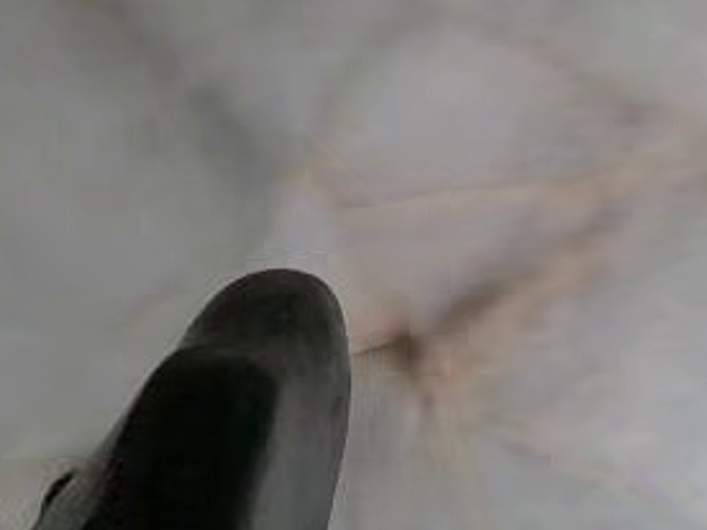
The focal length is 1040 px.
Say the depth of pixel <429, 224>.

0.693 m.

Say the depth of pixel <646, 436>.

0.638 m.

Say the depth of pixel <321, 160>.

0.729 m.

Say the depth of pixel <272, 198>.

0.736 m.

